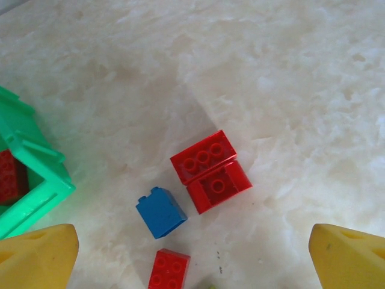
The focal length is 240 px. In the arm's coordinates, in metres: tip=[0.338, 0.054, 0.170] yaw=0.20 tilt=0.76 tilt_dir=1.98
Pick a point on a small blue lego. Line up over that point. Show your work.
Small blue lego: pixel (161, 212)
Spot straight below the gripper: (223, 224)
Error right in the picture: about -0.057 m
Error up in the picture: about 0.013 m
Picture right, in the arm's axes = (cos(yaw), sin(yaw)) = (cos(0.20), sin(0.20)) = (0.980, 0.199)
Picture up, in the arm's axes = (-sin(yaw), cos(yaw)) = (-0.199, 0.980)
Move = error right * picture right + error up * picture up = -0.057 * (0.980, 0.199) + 0.013 * (-0.199, 0.980) = (-0.058, 0.001) m
Goal = tip + move = (0.338, 0.054) + (-0.058, 0.001) = (0.280, 0.055) m
Distance to move = sqrt((-0.058)^2 + 0.001^2) = 0.058 m
Lined up to begin with (within 0.02 m)? 0.058 >= 0.02, so no
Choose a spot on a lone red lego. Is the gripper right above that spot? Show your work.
Lone red lego: pixel (168, 269)
Spot straight below the gripper: (223, 224)
Error right in the picture: about -0.052 m
Error up in the picture: about -0.039 m
Picture right, in the arm's axes = (cos(yaw), sin(yaw)) = (cos(0.20), sin(0.20)) = (0.980, 0.199)
Picture up, in the arm's axes = (-sin(yaw), cos(yaw)) = (-0.199, 0.980)
Move = error right * picture right + error up * picture up = -0.052 * (0.980, 0.199) + (-0.039) * (-0.199, 0.980) = (-0.043, -0.049) m
Goal = tip + move = (0.338, 0.054) + (-0.043, -0.049) = (0.295, 0.005) m
Distance to move = sqrt((-0.043)^2 + (-0.049)^2) = 0.065 m
Lined up (within 0.02 m)? 0.065 >= 0.02, so no
